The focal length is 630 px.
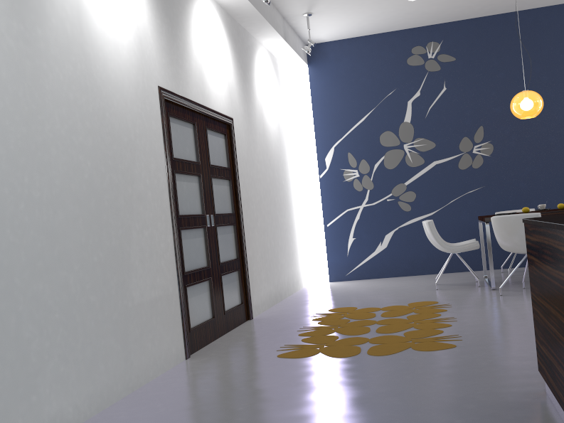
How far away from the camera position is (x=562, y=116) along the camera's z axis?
846 centimetres

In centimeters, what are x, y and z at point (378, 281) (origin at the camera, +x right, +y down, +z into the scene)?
(134, 97, 874)

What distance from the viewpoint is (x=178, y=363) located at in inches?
181

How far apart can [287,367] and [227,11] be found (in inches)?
159

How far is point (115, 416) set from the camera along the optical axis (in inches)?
134

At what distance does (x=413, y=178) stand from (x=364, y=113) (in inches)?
46.4

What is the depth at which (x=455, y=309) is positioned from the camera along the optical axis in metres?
5.72

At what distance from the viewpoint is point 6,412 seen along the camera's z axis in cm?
280

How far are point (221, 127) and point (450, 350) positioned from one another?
125 inches

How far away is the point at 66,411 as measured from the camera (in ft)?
10.6

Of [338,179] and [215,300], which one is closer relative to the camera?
[215,300]

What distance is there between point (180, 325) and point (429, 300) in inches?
113

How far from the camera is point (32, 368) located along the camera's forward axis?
118 inches

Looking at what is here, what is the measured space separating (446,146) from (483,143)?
20.1 inches

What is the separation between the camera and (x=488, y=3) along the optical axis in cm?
813

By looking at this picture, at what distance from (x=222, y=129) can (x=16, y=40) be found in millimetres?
3108

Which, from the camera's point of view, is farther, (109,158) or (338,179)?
(338,179)

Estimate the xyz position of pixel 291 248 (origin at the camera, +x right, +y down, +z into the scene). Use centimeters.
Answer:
(13, 50, 845)

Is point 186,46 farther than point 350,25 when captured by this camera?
No

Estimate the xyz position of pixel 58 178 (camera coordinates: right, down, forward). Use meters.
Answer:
(-1.18, -0.17, 3.38)

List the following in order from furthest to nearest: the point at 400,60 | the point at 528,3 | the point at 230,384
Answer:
the point at 400,60 → the point at 528,3 → the point at 230,384

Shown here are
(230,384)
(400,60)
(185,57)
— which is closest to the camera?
(230,384)

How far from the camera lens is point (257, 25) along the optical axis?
23.7 ft
